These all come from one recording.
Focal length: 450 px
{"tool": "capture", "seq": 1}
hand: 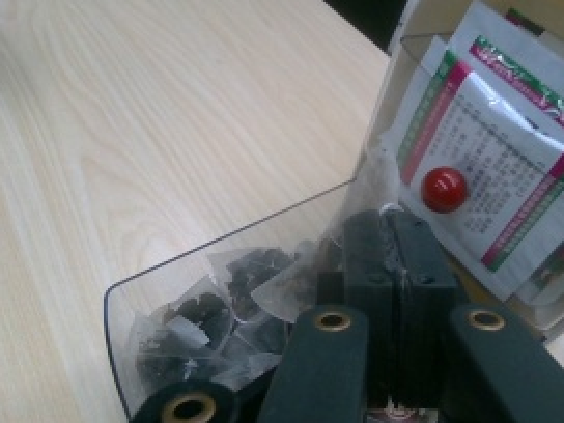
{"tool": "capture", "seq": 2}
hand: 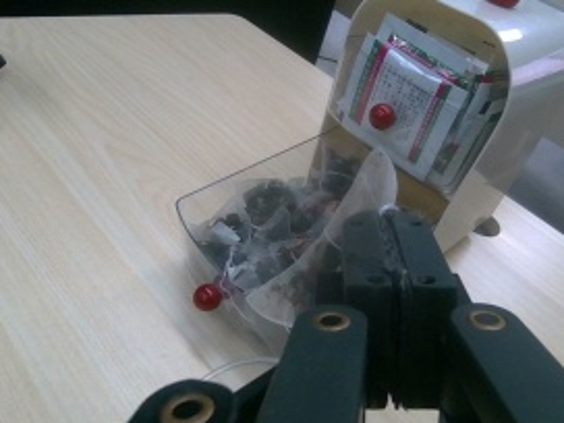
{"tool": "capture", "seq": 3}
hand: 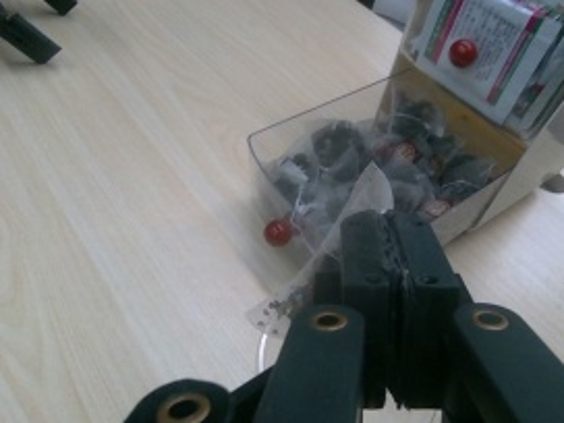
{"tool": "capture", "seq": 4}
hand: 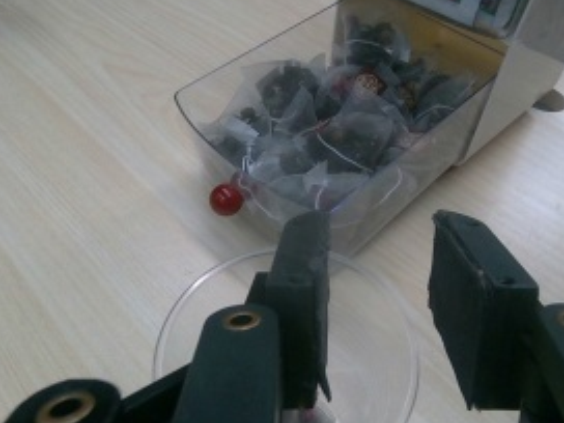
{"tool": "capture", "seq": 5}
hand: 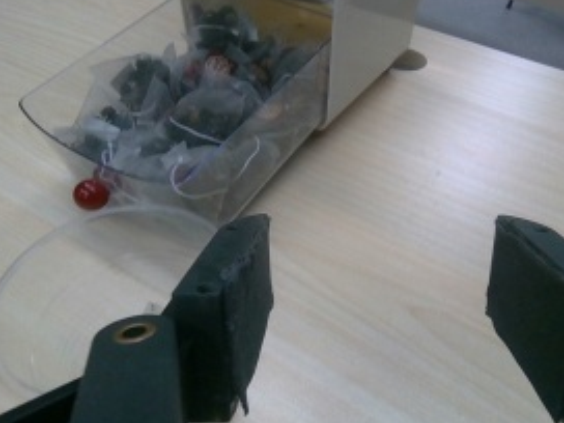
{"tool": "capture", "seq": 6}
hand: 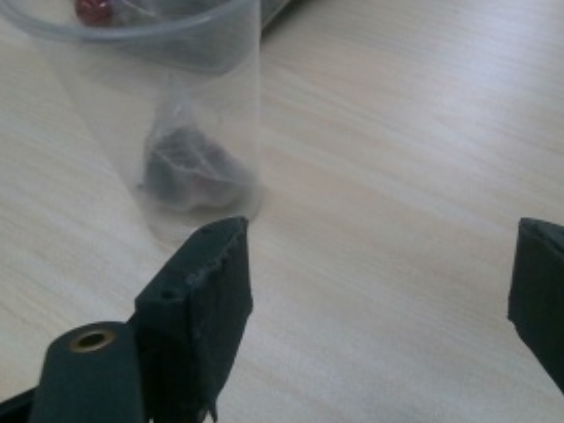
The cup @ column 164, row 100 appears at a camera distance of 0.141m.
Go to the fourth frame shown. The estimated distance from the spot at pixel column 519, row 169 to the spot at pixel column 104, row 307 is 0.286m.
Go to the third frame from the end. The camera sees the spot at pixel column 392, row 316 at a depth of 0.233m.
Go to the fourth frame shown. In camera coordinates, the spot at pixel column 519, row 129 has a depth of 0.349m.
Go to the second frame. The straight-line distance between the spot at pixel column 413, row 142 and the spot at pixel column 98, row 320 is 0.233m.
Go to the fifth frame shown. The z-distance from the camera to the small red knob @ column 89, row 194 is 0.254m.
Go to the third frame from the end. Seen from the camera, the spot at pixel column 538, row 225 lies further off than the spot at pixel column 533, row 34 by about 0.037m.
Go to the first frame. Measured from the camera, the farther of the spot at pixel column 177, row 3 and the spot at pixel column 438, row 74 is the spot at pixel column 177, row 3.
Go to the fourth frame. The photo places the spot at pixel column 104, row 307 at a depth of 0.238m.
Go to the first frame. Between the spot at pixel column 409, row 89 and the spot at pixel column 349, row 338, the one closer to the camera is the spot at pixel column 349, row 338.
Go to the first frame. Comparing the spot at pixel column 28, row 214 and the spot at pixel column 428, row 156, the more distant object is the spot at pixel column 28, row 214.
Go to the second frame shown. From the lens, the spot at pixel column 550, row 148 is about 2.212m away.
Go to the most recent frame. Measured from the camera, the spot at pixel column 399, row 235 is 0.184m away.
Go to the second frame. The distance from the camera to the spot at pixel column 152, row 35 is 0.634m.
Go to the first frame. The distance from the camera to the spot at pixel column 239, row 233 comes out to 0.222m.
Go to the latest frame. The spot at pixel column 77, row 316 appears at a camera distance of 0.171m.
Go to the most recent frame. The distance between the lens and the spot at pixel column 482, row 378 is 0.146m.
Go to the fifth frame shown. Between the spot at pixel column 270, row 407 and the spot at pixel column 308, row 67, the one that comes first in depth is the spot at pixel column 270, row 407.
